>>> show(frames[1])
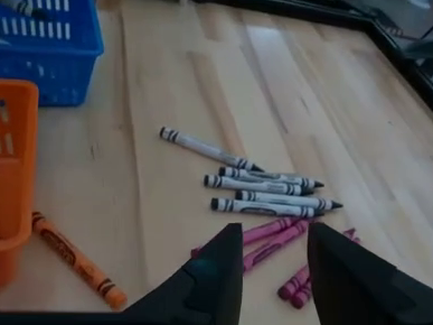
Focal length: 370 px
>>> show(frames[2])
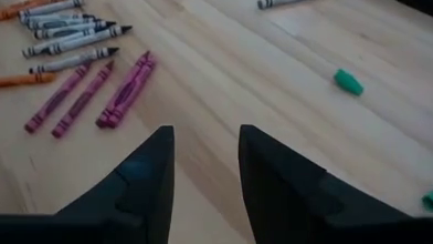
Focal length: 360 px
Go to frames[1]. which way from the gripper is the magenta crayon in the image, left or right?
Right.

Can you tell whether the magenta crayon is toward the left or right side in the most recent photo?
Left.

